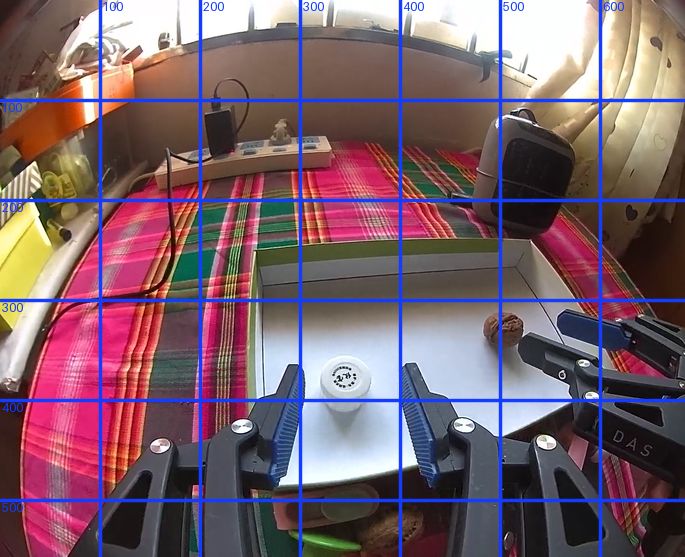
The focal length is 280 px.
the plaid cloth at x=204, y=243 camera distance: 9.4 inches
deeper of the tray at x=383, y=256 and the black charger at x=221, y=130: the black charger
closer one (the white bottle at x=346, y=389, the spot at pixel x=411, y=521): the spot at pixel x=411, y=521
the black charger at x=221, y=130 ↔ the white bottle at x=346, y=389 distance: 13.9 inches
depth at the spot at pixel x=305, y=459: 4.8 inches
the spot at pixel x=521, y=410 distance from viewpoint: 5.6 inches
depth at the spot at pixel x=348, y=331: 7.1 inches
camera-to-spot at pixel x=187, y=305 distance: 7.5 inches
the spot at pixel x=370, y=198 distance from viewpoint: 12.1 inches
